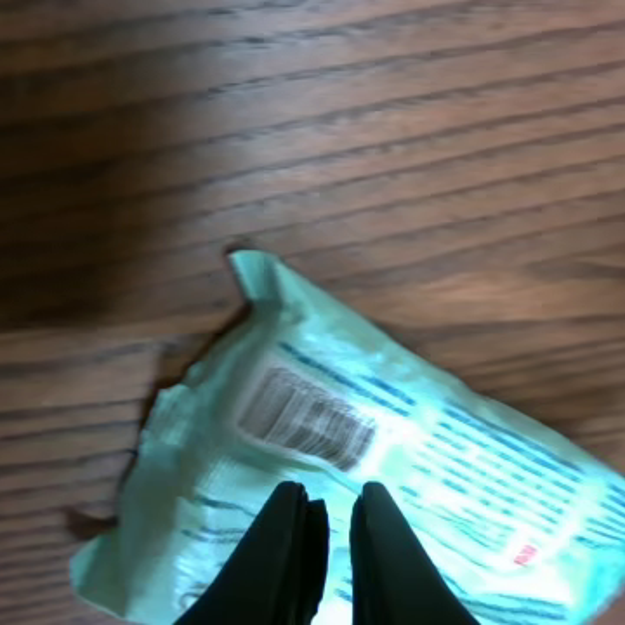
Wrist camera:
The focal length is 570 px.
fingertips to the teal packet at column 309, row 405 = 2 cm.
